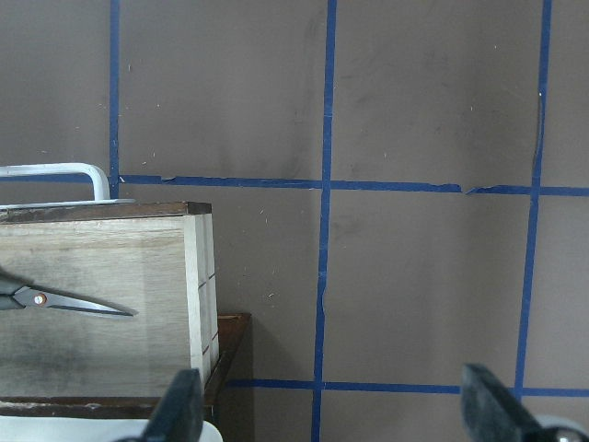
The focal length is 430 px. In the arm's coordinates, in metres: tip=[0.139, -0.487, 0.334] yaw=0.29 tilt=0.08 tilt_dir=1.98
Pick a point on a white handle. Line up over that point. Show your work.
White handle: at (95, 172)
Going straight down, the gripper lands at: (312, 265)
Gap right in the picture ≈ -0.248 m
Gap up in the picture ≈ 0.113 m
Picture right, in the arm's axes = (cos(yaw), sin(yaw)) = (cos(0.29), sin(0.29)) = (0.958, 0.286)
Picture up, in the arm's axes = (-sin(yaw), cos(yaw)) = (-0.286, 0.958)
Move = gap right * picture right + gap up * picture up = -0.248 * (0.958, 0.286) + 0.113 * (-0.286, 0.958) = (-0.270, 0.037) m
Target = tip + move = (0.139, -0.487) + (-0.270, 0.037) = (-0.131, -0.450) m
Distance to move = sqrt((-0.270)^2 + 0.037^2) = 0.273 m
Already lined up (within 0.02 m)? 0.273 >= 0.02, so no
